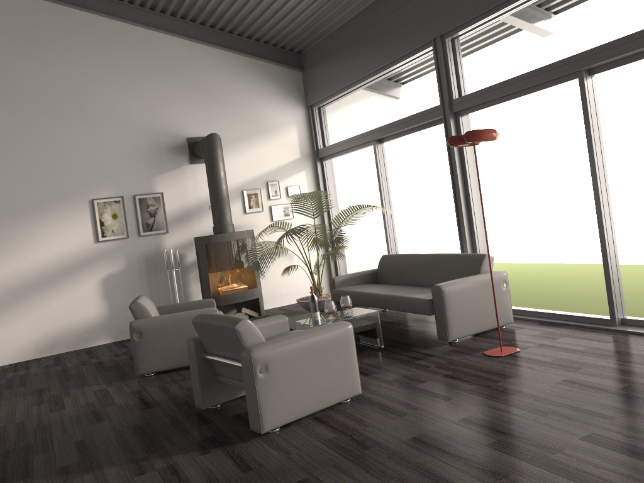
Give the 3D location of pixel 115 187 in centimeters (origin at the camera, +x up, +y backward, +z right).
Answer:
(44, -756, -280)

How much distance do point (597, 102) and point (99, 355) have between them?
597 centimetres

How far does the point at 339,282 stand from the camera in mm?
6670

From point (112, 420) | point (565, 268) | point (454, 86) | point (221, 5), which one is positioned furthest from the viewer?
point (565, 268)

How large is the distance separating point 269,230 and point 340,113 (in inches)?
105

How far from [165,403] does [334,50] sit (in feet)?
18.1

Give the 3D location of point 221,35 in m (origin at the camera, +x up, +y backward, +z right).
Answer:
(2.77, -8.38, -1.51)

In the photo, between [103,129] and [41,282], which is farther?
[103,129]

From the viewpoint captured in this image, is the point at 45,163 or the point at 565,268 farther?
the point at 565,268

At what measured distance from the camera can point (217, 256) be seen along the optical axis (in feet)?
24.4

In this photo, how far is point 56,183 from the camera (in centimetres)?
722

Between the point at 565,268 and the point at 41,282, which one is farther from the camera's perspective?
the point at 565,268

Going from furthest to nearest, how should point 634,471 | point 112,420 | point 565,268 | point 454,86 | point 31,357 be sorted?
point 565,268 > point 31,357 > point 454,86 > point 112,420 > point 634,471

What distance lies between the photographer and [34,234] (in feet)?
23.2

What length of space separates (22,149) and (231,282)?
320cm

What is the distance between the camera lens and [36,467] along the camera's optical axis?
339 cm

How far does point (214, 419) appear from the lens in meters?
3.83

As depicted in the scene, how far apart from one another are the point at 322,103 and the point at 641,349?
5.79 meters

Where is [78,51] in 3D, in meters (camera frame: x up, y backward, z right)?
(2.25, -7.44, -3.24)

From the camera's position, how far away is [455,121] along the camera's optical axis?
242 inches

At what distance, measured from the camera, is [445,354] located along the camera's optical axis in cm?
467

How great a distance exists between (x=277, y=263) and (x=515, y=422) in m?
5.79

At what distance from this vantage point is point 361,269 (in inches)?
366
